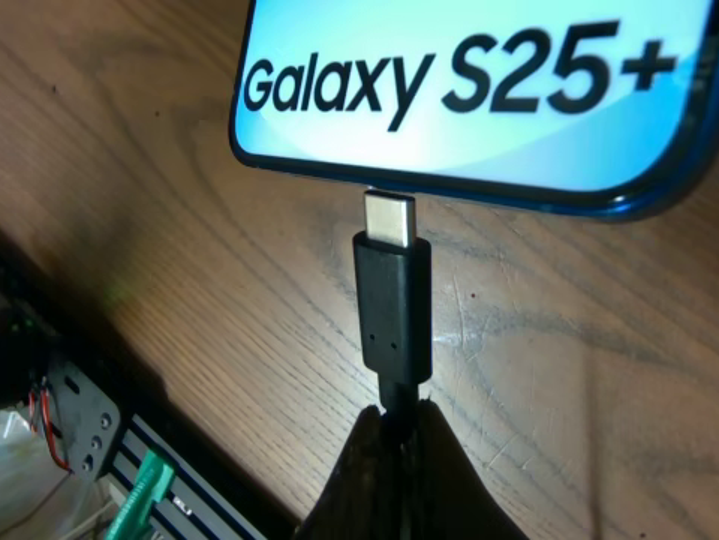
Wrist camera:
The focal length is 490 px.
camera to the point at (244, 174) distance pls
280 mm.

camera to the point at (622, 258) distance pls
202 mm.

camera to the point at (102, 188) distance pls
332 mm.

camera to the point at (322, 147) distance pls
72 mm.

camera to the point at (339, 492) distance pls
64 mm.

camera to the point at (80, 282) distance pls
353 mm.

